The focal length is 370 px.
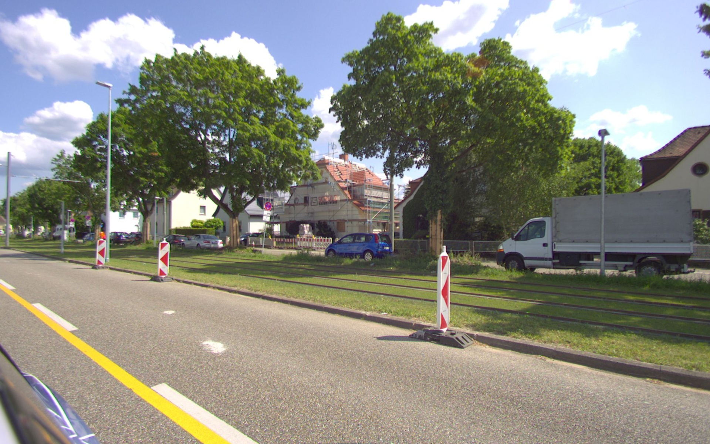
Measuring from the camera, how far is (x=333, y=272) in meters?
14.2

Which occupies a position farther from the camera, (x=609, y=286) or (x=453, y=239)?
(x=453, y=239)

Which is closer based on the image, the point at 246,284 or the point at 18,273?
the point at 246,284

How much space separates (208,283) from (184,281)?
118 cm

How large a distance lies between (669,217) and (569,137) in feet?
13.2

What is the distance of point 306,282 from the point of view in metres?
11.5

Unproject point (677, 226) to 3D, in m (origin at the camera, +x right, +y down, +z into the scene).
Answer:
(9.84, 0.17, 11.06)

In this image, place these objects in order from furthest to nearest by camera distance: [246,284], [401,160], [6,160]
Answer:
[6,160]
[401,160]
[246,284]

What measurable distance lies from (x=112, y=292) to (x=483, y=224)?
2113cm

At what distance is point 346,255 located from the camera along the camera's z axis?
19.7m

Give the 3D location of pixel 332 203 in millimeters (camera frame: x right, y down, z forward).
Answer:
(-1780, -1717, 38471)

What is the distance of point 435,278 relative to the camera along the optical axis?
1249cm

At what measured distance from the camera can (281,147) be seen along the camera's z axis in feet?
81.6

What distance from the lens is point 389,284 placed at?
10.9 meters

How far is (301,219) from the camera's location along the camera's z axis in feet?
141

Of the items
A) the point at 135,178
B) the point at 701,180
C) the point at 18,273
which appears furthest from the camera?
the point at 135,178

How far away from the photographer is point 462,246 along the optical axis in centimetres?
2424

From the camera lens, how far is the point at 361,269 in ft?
51.8

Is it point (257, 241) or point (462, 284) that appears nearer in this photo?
point (462, 284)

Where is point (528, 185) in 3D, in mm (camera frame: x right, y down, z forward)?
(10974, -2104, 22668)

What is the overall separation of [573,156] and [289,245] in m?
30.8

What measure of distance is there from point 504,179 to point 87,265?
22.2 m

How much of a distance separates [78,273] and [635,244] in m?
19.3
